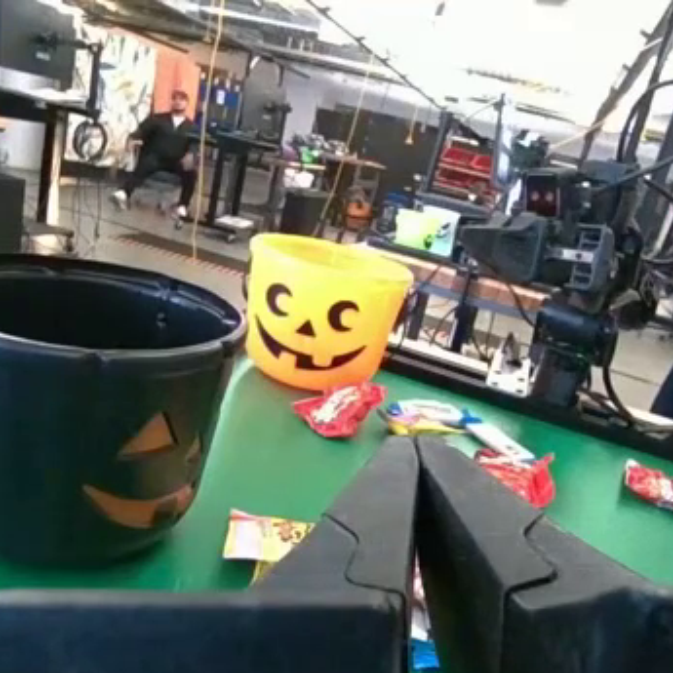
**Question:** Would the centre of the photo get closer to the black bucket at (x=73, y=352) if the black bucket at (x=73, y=352) were nudged slightly leftward?
**Answer:** no

**Question:** Would turning the camera to the right make the black bucket at (x=73, y=352) drift toward the edge of the frame?
**Answer:** yes

